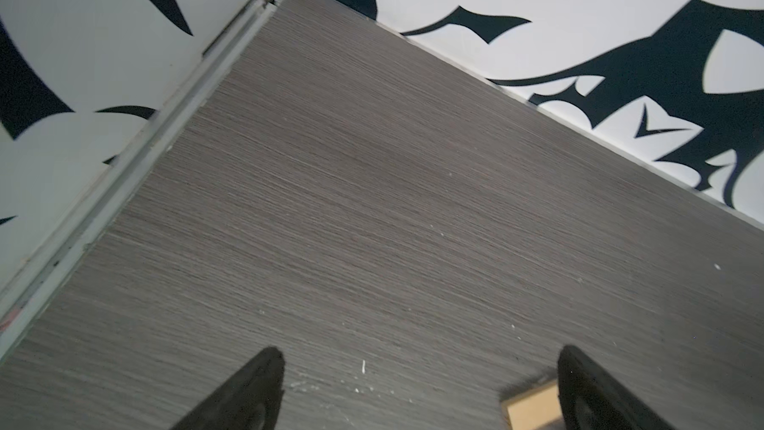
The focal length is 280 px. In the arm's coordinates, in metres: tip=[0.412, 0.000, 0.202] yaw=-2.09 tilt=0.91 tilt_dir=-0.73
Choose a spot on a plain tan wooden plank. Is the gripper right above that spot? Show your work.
Plain tan wooden plank: pixel (532, 410)
Spot straight below the gripper: (360, 348)
Error right in the picture ≈ 0.166 m
Error up in the picture ≈ -0.053 m
Picture right, in the arm's axes = (cos(yaw), sin(yaw)) = (cos(-2.09), sin(-2.09)) = (-0.496, -0.868)
Picture up, in the arm's axes = (-sin(yaw), cos(yaw)) = (0.868, -0.496)
Move = error right * picture right + error up * picture up = 0.166 * (-0.496, -0.868) + (-0.053) * (0.868, -0.496) = (-0.128, -0.118) m
Goal = tip + move = (0.412, 0.000) + (-0.128, -0.118) = (0.284, -0.118) m
Length of the move = sqrt((-0.128)^2 + (-0.118)^2) = 0.174 m
Lined up (within 0.02 m)? 0.174 >= 0.02, so no
